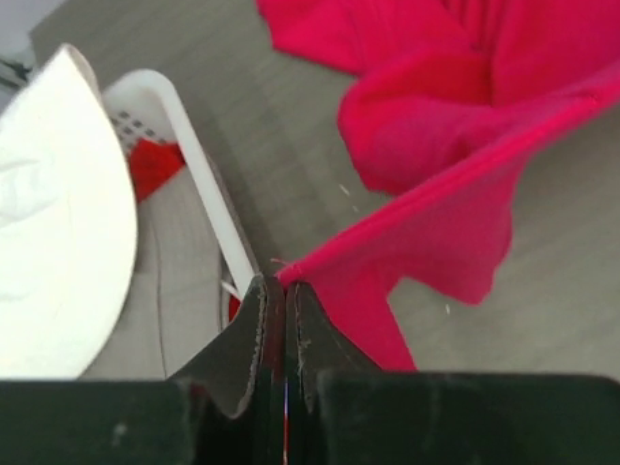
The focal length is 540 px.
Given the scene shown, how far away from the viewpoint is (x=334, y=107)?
435 millimetres

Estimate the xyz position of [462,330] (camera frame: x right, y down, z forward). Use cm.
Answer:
(10.5, 6.7, 37.2)

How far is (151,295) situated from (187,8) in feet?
0.975

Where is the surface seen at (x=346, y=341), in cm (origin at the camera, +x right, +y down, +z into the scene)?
(0.6, 1.9, 9.5)

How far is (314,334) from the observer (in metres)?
0.098

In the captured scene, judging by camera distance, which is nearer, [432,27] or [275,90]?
[432,27]

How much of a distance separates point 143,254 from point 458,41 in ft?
0.908

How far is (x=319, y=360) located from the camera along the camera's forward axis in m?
0.085

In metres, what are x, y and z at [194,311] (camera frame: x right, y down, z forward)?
(-0.077, 0.052, 0.353)

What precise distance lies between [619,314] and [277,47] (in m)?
0.328

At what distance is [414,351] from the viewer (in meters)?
0.382

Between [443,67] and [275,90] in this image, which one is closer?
[443,67]

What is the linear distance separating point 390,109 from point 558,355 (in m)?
0.195

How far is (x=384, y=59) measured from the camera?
0.409 m

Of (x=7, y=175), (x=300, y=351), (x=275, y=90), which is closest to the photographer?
(x=300, y=351)

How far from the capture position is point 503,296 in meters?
0.365

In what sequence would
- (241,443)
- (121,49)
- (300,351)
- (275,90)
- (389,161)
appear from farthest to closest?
(121,49) > (275,90) > (389,161) > (300,351) > (241,443)

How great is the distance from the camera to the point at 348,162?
42.3 centimetres

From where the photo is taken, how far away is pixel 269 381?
0.077 m

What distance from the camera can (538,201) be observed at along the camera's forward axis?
365 mm

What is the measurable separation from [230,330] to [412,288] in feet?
0.996

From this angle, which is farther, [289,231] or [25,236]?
[289,231]

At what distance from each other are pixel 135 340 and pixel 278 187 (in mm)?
165
